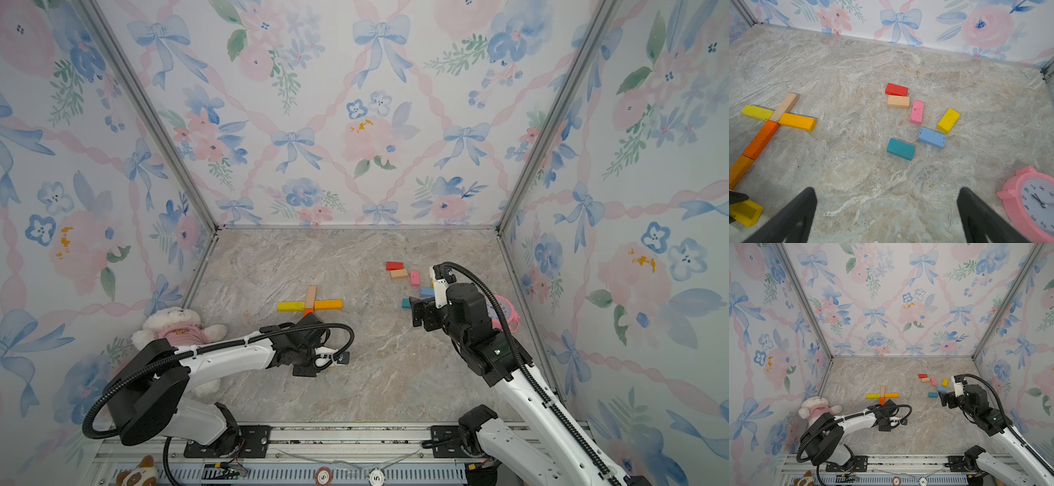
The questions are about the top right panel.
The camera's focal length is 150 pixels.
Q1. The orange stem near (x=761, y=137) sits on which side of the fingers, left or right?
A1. left

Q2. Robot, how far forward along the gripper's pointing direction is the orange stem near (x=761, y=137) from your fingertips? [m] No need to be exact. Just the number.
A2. 0.24

